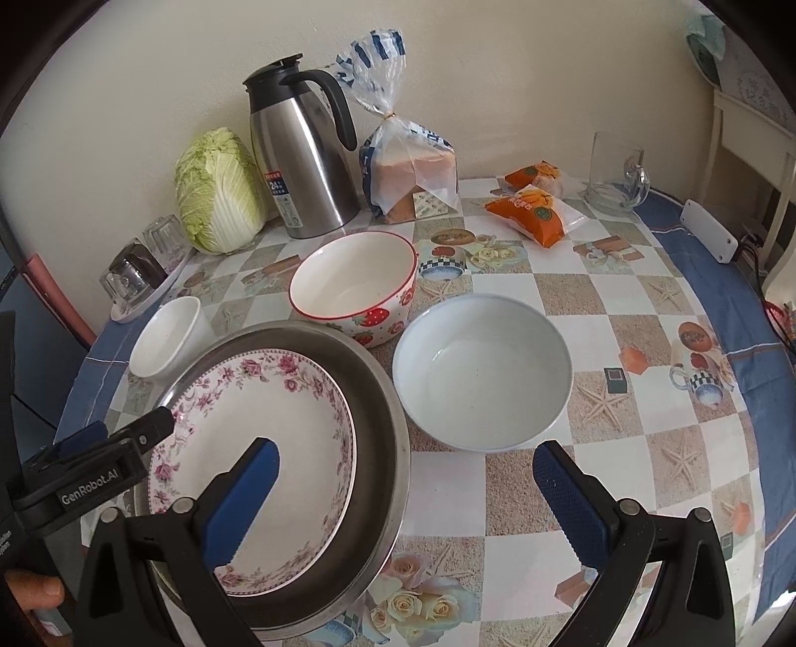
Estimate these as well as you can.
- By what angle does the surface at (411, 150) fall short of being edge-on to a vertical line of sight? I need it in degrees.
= 52
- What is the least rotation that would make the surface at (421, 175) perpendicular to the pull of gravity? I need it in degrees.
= 87
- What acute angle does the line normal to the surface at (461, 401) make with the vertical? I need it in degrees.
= 15
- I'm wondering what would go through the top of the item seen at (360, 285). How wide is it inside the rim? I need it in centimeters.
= 10.9
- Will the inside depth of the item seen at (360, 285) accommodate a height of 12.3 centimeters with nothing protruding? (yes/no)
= No
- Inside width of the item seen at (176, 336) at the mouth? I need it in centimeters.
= 10.8
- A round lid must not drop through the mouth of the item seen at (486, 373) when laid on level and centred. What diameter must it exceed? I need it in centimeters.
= 10.5
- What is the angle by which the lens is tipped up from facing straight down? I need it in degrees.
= 42
